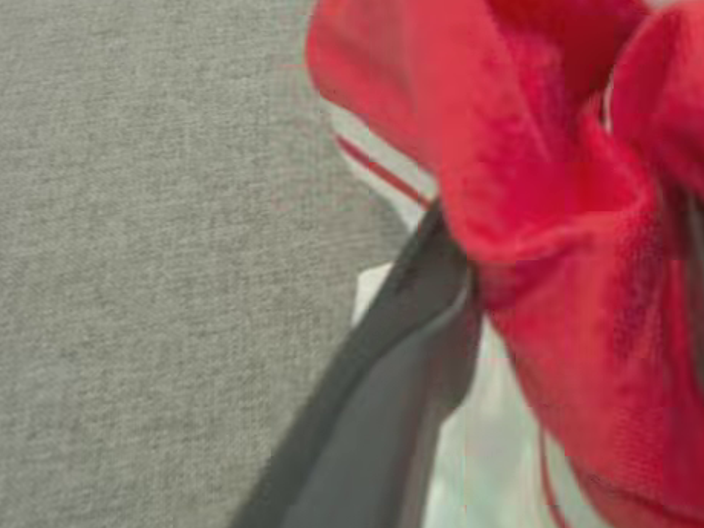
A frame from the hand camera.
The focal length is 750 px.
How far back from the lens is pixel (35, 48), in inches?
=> 8.9 in
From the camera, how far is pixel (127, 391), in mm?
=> 162 mm
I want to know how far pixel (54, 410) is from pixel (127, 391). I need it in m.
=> 0.013 m
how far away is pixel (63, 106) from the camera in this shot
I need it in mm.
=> 209 mm
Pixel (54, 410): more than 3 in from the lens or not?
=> yes
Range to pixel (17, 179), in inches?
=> 7.8 in
